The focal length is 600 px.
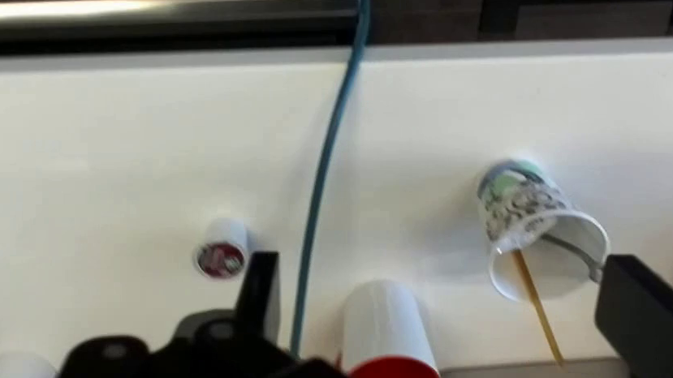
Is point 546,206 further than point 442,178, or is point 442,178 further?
point 442,178

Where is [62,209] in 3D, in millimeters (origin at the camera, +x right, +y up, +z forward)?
(-237, -18, 510)

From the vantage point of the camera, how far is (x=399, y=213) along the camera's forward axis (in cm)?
53.3

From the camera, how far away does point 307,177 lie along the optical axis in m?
0.50

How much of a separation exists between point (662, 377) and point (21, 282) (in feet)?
1.85

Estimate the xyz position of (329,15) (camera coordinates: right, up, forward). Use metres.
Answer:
(-0.005, 0.125, 0.437)

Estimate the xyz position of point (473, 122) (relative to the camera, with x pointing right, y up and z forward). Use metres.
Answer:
(0.110, 0.054, 0.484)

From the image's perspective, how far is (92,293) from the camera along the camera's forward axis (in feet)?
1.86

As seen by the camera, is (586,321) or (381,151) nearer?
(381,151)

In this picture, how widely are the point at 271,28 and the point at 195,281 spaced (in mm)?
255

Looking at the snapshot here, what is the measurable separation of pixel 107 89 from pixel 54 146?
0.07m

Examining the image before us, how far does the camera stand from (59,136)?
1.547 ft

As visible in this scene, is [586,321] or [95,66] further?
[586,321]

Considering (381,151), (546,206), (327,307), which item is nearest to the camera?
(546,206)

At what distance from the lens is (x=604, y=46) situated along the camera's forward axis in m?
0.47

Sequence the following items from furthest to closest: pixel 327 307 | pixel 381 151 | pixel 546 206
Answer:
pixel 327 307 > pixel 381 151 > pixel 546 206

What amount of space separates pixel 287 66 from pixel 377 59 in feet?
0.22

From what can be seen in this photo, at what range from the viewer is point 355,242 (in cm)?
55.0

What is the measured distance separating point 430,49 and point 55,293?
41.3 cm

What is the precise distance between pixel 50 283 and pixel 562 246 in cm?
46.3

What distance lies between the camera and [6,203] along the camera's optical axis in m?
0.50

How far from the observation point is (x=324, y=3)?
0.44m

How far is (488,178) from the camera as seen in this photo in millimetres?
497
